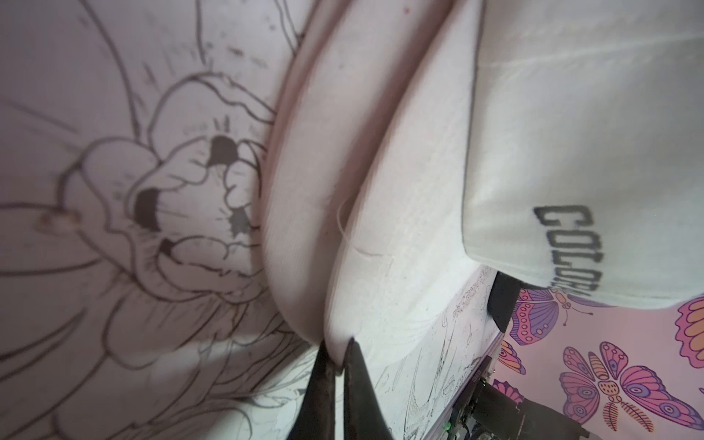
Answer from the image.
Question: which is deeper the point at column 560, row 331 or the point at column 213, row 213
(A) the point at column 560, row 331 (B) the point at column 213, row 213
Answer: (A)

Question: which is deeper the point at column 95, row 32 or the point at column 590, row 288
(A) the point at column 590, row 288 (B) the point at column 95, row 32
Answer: (A)

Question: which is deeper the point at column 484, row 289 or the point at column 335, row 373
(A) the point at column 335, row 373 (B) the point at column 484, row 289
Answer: (B)

